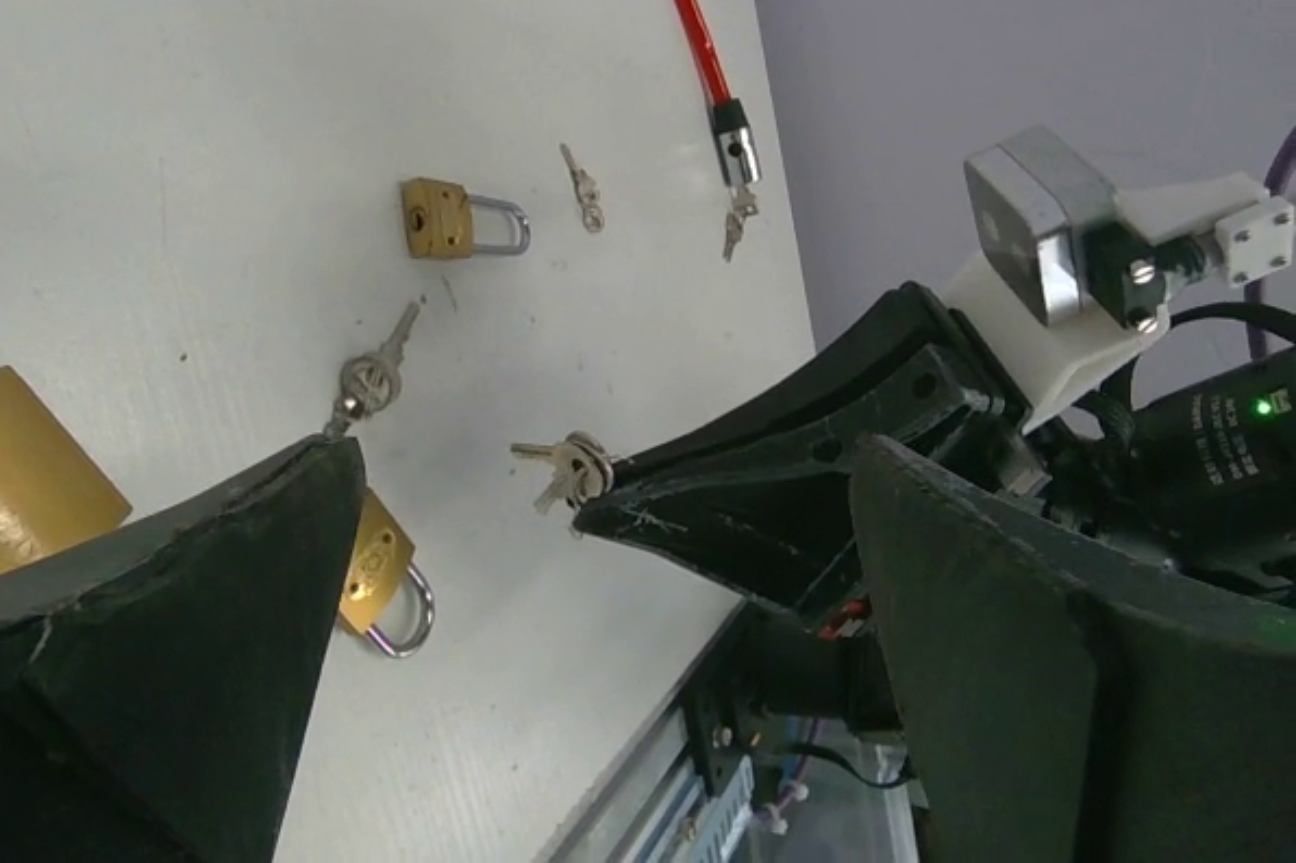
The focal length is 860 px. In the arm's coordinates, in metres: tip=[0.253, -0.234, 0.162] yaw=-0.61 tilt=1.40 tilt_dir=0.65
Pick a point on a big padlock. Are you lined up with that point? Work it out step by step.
Big padlock: pixel (3, 492)
Going straight down, the gripper lands at: (121, 509)
Offset right in the picture ≈ -0.036 m
Offset up in the picture ≈ -0.003 m
Picture right, in the arm's axes = (cos(yaw), sin(yaw)) = (cos(-0.61), sin(-0.61)) = (0.820, -0.573)
Picture up, in the arm's axes = (-sin(yaw), cos(yaw)) = (0.573, 0.820)
Move = offset right · picture right + offset up · picture up = -0.036 · (0.820, -0.573) + (-0.003) · (0.573, 0.820) = (-0.031, 0.018) m
Goal = tip + move = (0.253, -0.234) + (-0.031, 0.018) = (0.222, -0.216) m
Length of the move = √((-0.031)² + 0.018²) = 0.036 m
Lined up (within 0.02 m)? 0.036 ≥ 0.02, so no
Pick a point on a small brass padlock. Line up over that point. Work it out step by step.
Small brass padlock: pixel (438, 216)
Going straight down, the gripper lands at: (121, 509)
Offset right in the picture ≈ 0.089 m
Offset up in the picture ≈ 0.122 m
Picture right, in the arm's axes = (cos(yaw), sin(yaw)) = (cos(-0.61), sin(-0.61)) = (0.820, -0.573)
Picture up, in the arm's axes = (-sin(yaw), cos(yaw)) = (0.573, 0.820)
Move = offset right · picture right + offset up · picture up = 0.089 · (0.820, -0.573) + 0.122 · (0.573, 0.820) = (0.143, 0.049) m
Goal = tip + move = (0.253, -0.234) + (0.143, 0.049) = (0.396, -0.185) m
Length of the move = √(0.143² + 0.049²) = 0.151 m
Already lined up (within 0.02 m)? 0.151 ≥ 0.02, so no
